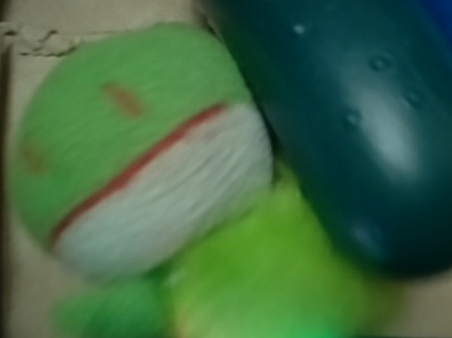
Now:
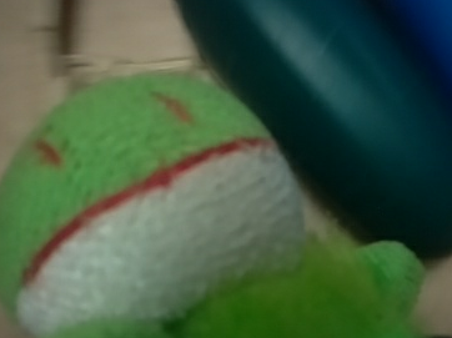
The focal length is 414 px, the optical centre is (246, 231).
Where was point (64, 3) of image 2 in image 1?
out of view
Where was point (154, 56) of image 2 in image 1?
[86, 28]
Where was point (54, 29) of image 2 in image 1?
out of view
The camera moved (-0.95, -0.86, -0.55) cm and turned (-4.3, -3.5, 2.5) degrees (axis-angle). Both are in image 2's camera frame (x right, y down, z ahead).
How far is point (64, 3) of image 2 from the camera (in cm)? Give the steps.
In image 1: out of view, so can't triangulate
Depth ≈ 8.2 cm
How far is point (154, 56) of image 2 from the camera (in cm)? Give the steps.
In image 1: (86, 28)
Lens distortion: too large to triangulate
Depth ≈ 8.2 cm
